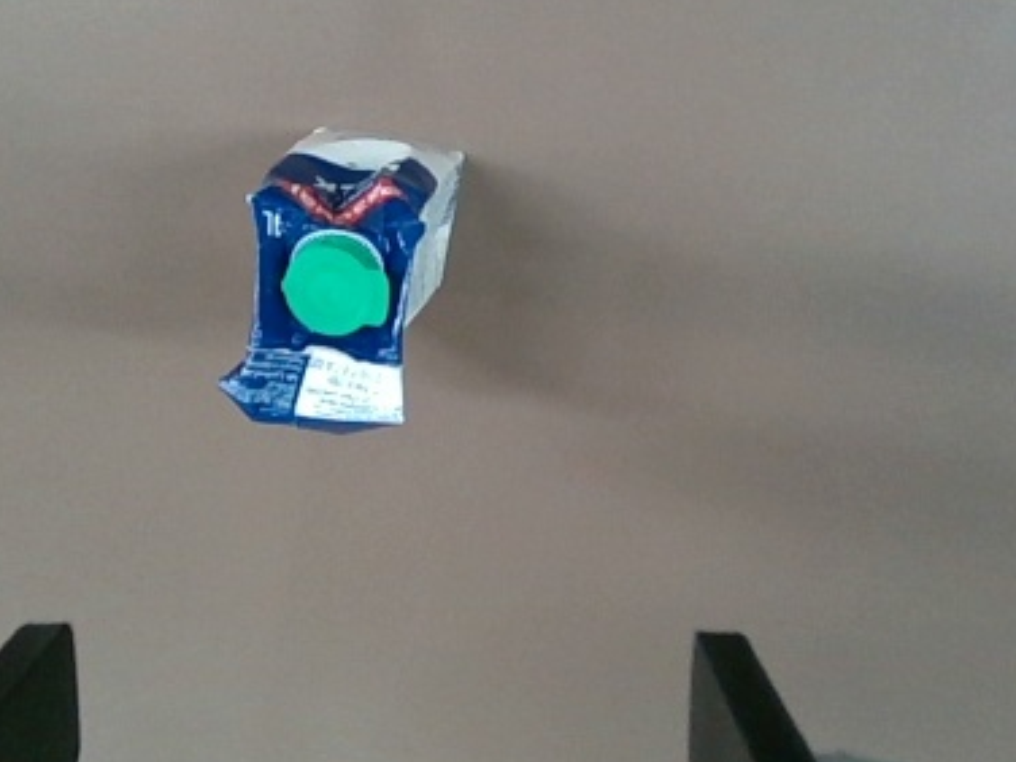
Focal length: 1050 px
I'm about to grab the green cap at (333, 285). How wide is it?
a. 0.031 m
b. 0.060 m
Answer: a.
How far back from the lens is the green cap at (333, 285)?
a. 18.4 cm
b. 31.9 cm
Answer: b.
